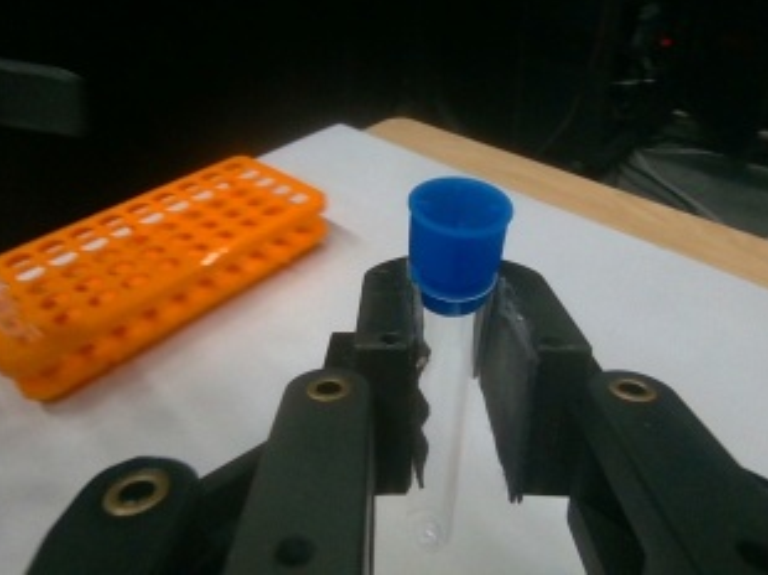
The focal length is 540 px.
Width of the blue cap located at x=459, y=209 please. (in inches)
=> 0.5 in.
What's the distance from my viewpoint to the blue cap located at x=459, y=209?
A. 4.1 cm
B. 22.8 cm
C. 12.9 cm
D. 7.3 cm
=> D
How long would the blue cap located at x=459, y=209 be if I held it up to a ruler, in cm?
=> 1.9 cm.
